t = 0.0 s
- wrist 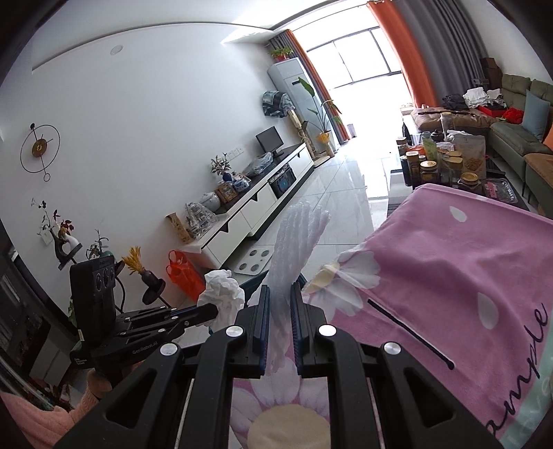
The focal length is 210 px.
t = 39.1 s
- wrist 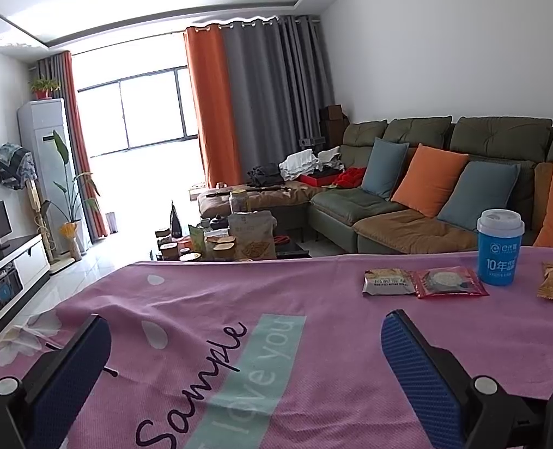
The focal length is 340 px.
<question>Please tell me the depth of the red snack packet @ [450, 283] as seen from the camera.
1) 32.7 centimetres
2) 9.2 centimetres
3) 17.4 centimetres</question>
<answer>1</answer>
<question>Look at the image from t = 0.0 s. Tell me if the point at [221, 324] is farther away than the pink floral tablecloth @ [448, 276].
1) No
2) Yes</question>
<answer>2</answer>
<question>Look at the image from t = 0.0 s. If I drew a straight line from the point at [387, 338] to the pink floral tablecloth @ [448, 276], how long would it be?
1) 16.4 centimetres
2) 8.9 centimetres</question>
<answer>2</answer>
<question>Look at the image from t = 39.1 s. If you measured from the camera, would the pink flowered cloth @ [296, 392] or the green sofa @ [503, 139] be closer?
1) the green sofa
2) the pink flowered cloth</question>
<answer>2</answer>
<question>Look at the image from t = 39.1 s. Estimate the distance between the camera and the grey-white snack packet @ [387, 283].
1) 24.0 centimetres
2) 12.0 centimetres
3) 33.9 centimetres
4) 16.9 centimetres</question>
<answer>3</answer>
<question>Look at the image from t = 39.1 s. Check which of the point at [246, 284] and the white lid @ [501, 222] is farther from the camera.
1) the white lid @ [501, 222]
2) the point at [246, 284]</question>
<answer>2</answer>
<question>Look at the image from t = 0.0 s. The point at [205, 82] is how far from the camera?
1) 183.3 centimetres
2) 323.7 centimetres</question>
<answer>1</answer>
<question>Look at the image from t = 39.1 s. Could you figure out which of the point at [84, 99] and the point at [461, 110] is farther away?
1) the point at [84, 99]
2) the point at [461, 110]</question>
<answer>1</answer>
